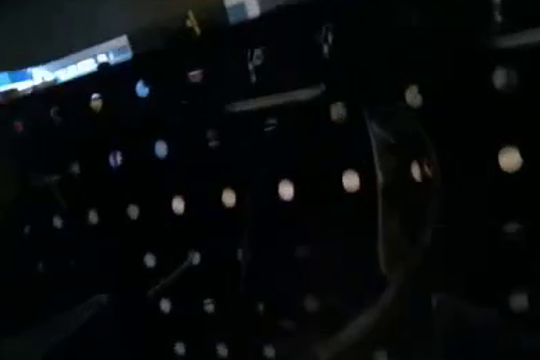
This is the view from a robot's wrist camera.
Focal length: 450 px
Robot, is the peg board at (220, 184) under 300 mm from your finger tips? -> yes
